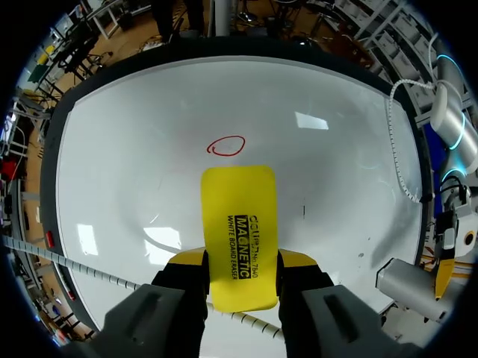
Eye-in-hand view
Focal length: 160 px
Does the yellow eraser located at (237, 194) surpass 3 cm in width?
Yes

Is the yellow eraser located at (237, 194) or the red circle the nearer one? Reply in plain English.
Comparing the yellow eraser located at (237, 194) and the red circle, the smaller distance from the camera belongs to the yellow eraser.

